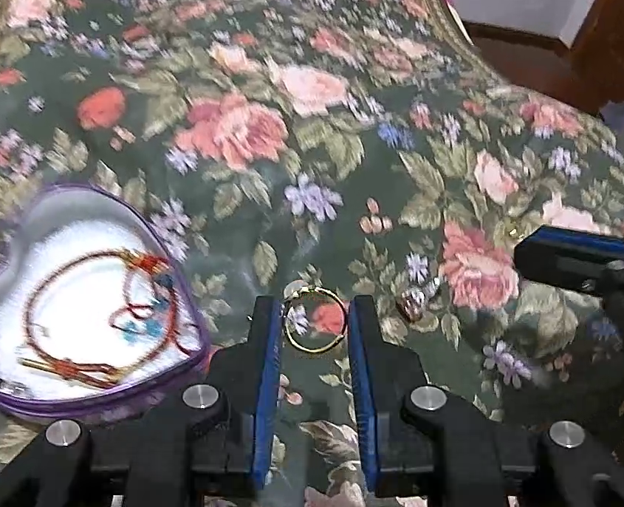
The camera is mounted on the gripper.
- Would you say the point at (245, 456) or the point at (230, 118) is farther from the camera?
= point at (230, 118)
- What's nearer the camera in this picture, the point at (408, 488) or the point at (506, 21)?
= point at (408, 488)
- From where the camera sits, does the point at (193, 208) lie nearer than the point at (611, 63)?
= Yes
